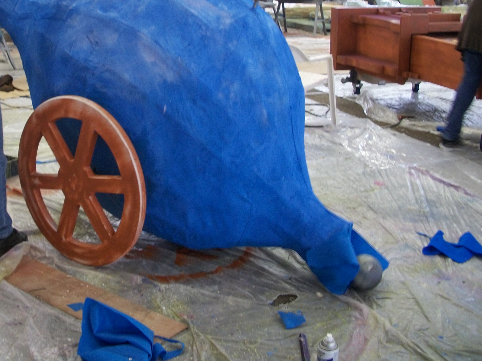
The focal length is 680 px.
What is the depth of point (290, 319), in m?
2.563
